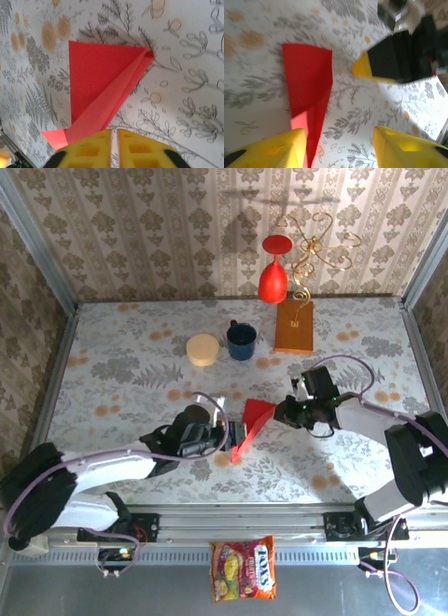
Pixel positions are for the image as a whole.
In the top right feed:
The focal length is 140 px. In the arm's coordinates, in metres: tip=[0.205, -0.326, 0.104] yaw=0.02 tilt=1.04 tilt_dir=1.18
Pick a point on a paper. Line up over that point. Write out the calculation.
Paper: pixel (308, 87)
Spot straight below the gripper: (296, 141)
Error right in the picture ≈ 0.006 m
Error up in the picture ≈ 0.073 m
Picture right, in the arm's axes = (cos(yaw), sin(yaw)) = (cos(0.02), sin(0.02)) = (1.000, 0.020)
Picture up, in the arm's axes = (-sin(yaw), cos(yaw)) = (-0.020, 1.000)
Move = error right × picture right + error up × picture up = 0.006 × (1.000, 0.020) + 0.073 × (-0.020, 1.000) = (0.005, 0.073) m
Target = tip + move = (0.205, -0.326) + (0.005, 0.073) = (0.210, -0.253) m
Length of the move = √(0.005² + 0.073²) = 0.073 m
Already lined up (within 0.02 m)? 0.073 ≥ 0.02, so no
